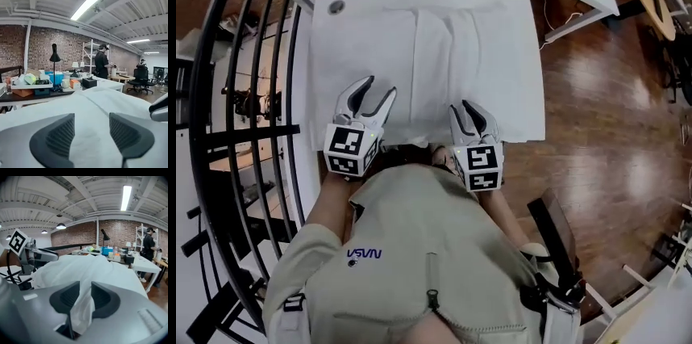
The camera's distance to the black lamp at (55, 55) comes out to 0.79 m.
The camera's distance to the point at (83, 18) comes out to 2.37 m.
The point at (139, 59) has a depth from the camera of 5.95 m.
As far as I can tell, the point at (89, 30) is 3.03 m from the camera.
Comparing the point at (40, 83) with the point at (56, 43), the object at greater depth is the point at (56, 43).
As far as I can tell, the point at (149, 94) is 2.68 m from the camera.
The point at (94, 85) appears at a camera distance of 0.97 m.
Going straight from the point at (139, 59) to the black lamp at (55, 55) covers 7.74 m.
